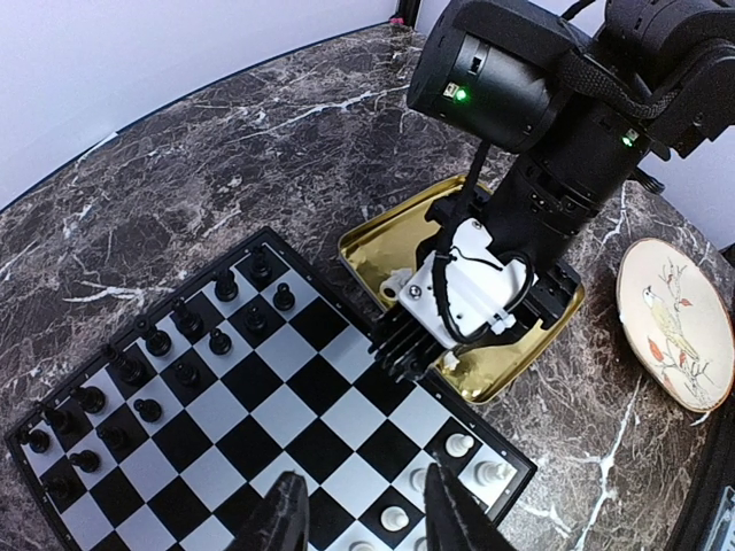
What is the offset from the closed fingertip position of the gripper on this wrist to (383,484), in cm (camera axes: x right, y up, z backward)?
(1.3, -7.7, -13.3)

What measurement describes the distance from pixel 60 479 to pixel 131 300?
0.502ft

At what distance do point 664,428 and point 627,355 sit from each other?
84mm

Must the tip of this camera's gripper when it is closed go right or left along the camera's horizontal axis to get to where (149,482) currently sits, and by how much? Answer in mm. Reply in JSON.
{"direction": "left", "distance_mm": 136}

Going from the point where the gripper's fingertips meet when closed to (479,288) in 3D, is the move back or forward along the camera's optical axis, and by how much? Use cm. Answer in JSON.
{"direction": "forward", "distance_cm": 9.2}

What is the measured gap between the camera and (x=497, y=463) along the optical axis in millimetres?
237

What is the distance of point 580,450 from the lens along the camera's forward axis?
0.263 m

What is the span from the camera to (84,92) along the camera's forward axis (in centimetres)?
33.8

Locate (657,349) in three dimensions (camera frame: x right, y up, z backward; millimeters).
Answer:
(297, -72, -308)

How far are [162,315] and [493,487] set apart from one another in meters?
0.264

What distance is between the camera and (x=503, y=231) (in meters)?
0.208

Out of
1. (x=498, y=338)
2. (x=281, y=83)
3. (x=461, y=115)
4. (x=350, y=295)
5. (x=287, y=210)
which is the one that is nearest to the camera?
(x=461, y=115)

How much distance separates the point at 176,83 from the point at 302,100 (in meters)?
0.174

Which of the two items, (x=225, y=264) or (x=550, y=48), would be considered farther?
(x=225, y=264)

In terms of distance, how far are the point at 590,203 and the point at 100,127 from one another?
0.503m

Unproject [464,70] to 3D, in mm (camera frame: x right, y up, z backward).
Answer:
(44, 84, -142)

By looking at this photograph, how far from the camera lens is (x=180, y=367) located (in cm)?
22.9

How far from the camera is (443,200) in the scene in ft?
0.771

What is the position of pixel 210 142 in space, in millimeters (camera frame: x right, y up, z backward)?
(-157, 143, -386)

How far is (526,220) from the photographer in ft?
0.645

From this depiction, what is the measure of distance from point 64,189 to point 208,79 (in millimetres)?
248

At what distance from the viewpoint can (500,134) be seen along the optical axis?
0.534ft

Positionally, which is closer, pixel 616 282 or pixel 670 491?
pixel 670 491

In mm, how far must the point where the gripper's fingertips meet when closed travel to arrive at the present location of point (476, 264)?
131

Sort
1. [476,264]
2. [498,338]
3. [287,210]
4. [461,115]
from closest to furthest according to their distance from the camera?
[461,115] → [476,264] → [498,338] → [287,210]

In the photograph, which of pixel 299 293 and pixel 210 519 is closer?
pixel 210 519

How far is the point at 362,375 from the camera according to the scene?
10.33 inches
